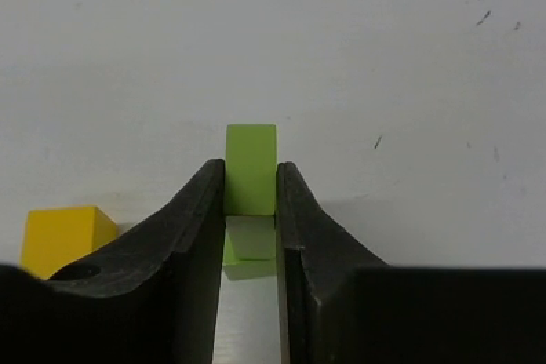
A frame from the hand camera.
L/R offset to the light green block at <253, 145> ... Right by 0.1 centimeters
